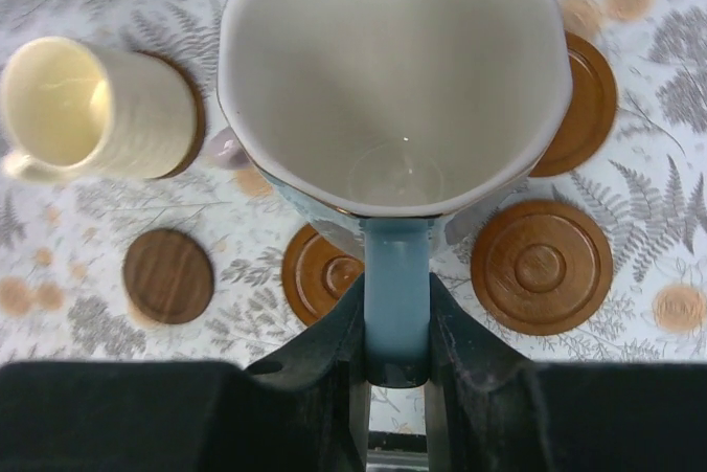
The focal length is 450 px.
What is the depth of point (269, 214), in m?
0.395
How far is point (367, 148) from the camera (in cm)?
17.3
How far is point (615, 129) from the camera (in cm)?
34.6
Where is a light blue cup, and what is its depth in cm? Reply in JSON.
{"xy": [394, 74], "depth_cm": 15.0}
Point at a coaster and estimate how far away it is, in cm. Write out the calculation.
Pixel: (542, 252)
Endpoints: (471, 268), (612, 268)
Apparent size = 612 - 471 = 141 px
Real size ≈ 10.9 cm
Depth = focal length * real size / apparent size = 450 * 10.9 / 141 = 34.8 cm
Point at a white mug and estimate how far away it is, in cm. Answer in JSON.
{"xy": [71, 95], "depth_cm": 34.8}
